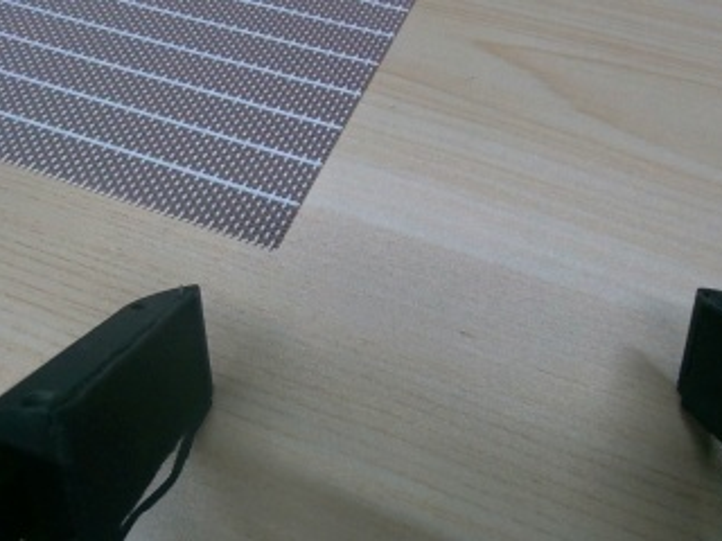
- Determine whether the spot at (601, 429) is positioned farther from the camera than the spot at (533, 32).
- no
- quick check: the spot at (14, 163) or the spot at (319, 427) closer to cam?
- the spot at (319, 427)
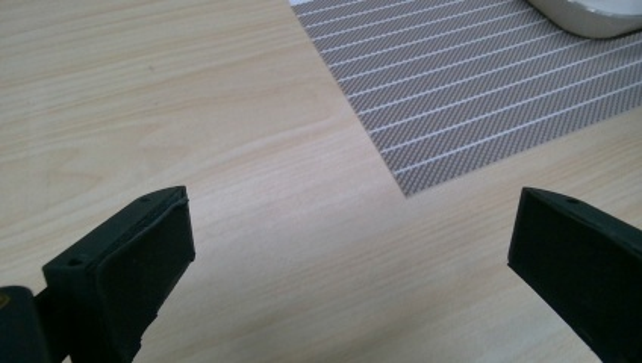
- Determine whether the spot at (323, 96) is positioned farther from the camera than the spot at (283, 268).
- yes
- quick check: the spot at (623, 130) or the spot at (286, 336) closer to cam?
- the spot at (286, 336)
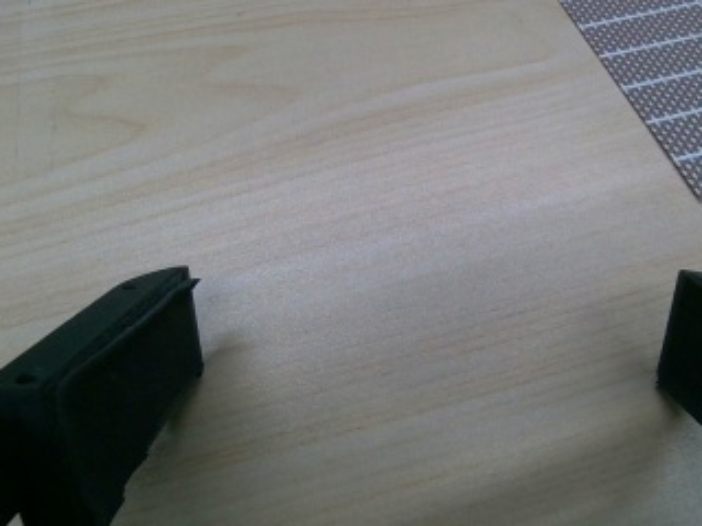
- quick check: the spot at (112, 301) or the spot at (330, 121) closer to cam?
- the spot at (112, 301)
